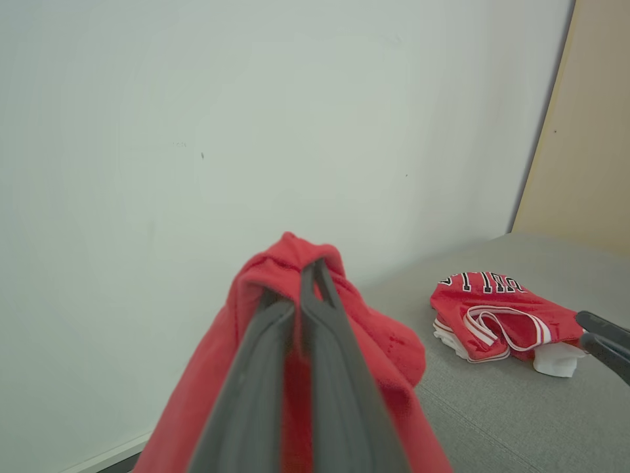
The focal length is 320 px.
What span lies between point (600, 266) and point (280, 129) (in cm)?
91.2

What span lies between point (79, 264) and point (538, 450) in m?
0.616

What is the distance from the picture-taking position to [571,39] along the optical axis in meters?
1.206

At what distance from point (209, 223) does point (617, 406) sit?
2.049 feet

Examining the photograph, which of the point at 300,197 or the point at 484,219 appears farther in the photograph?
the point at 484,219

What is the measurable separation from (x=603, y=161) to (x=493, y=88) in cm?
61.3

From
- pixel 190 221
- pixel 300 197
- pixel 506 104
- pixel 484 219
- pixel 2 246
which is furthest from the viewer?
pixel 484 219

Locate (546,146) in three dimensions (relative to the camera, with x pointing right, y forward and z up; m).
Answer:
(0.952, 1.338, 0.370)

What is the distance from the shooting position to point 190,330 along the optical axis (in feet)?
1.872

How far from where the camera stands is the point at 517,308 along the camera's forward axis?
494 mm

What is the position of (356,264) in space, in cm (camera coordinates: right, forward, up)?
(10.5, 82.5, -7.1)

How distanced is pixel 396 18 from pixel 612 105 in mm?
1072

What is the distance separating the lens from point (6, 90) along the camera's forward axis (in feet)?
1.006

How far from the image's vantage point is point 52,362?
1.419 ft

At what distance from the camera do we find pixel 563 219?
4.399 feet

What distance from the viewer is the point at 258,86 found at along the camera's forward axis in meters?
0.494

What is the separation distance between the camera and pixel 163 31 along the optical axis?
383mm

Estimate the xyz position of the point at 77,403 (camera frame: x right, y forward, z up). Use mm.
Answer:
(-374, 475, -264)

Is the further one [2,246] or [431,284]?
[431,284]

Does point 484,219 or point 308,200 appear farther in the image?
point 484,219

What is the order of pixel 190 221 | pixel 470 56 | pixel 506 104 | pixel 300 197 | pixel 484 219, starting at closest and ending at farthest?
pixel 190 221 → pixel 300 197 → pixel 470 56 → pixel 506 104 → pixel 484 219

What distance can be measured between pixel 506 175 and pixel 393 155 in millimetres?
718

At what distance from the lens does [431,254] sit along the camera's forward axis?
3.515ft
